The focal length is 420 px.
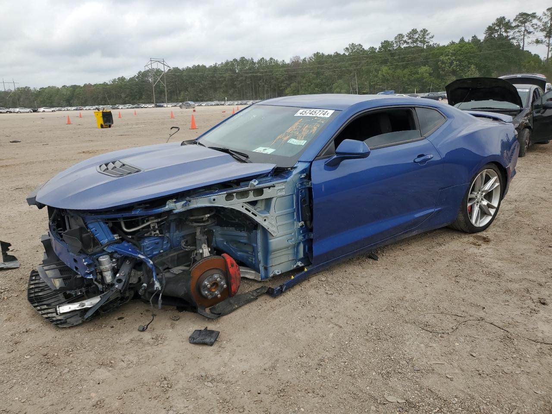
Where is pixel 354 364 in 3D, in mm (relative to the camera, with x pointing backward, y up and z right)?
(-2670, -1001, 498)

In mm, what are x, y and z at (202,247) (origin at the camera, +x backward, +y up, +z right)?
(-3248, -316, -566)

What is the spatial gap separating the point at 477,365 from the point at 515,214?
11.9 ft

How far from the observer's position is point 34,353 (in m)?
2.80

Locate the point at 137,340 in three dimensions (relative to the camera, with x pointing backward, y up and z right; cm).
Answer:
(-295, -94, -98)

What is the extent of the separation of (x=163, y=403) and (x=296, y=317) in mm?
1194

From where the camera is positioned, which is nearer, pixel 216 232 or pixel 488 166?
pixel 216 232

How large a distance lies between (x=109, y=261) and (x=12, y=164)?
913cm

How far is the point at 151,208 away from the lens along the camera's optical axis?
2.92m

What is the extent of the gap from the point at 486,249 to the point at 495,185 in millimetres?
899

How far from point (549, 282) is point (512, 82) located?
1095 cm

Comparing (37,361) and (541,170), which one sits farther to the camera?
(541,170)

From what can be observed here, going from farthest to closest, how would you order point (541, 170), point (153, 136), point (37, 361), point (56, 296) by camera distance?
point (153, 136) → point (541, 170) → point (56, 296) → point (37, 361)

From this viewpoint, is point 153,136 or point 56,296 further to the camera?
point 153,136

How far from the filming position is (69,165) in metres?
9.55

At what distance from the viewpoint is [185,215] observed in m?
3.16

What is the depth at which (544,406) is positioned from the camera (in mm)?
2289

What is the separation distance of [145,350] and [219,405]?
768 millimetres

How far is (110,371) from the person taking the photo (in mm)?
2629

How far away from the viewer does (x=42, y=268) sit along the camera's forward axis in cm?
324

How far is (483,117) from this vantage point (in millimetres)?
5602

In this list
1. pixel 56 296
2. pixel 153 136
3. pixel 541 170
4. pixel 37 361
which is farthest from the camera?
pixel 153 136

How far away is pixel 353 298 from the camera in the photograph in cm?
348
